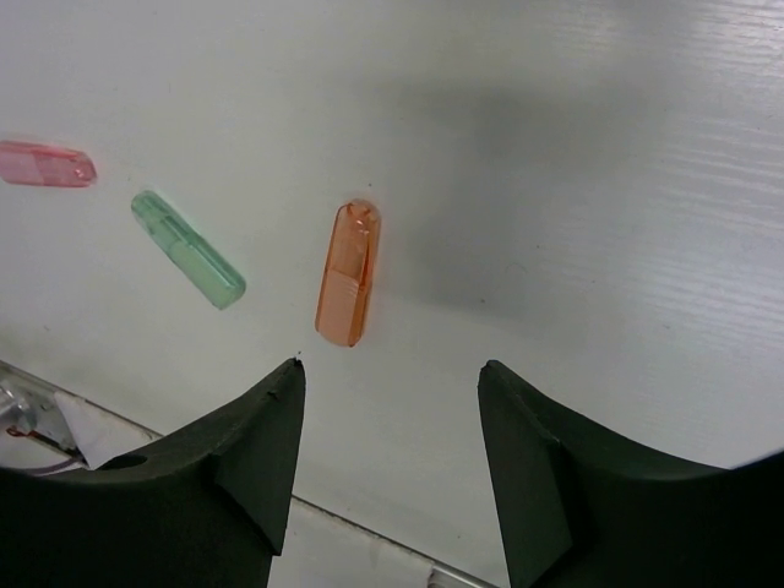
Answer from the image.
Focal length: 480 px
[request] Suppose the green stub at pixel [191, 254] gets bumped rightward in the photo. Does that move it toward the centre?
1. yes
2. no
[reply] 1.
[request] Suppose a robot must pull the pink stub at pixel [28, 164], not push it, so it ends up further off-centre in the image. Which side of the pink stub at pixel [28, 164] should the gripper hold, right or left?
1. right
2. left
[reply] 2.
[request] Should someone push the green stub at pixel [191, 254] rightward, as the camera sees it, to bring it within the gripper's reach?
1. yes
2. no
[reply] 1.
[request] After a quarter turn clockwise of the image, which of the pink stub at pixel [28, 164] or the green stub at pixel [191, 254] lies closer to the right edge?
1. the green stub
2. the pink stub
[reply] 2.
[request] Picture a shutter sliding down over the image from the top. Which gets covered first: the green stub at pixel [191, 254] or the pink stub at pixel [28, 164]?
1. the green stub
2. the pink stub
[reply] 2.
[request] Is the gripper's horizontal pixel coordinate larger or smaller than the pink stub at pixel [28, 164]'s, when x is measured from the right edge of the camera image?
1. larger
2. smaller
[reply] 2.
